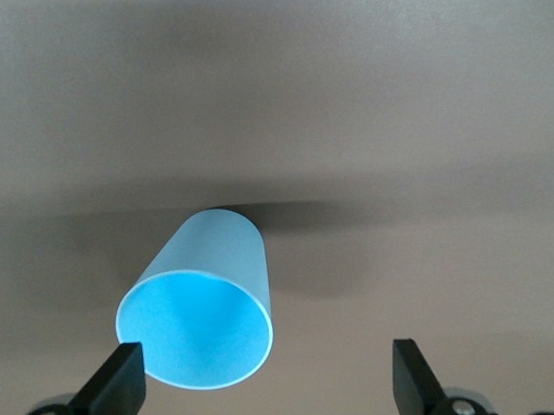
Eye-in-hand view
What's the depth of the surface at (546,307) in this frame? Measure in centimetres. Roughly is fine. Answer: Around 30 cm.
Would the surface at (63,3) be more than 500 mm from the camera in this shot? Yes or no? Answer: No.
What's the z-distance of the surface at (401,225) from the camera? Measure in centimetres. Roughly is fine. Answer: Around 27 cm.
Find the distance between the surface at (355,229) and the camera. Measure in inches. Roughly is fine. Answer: Around 11 in.
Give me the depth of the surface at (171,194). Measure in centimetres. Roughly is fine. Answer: Around 27 cm.
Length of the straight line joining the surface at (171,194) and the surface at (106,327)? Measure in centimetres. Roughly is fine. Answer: Around 13 cm.
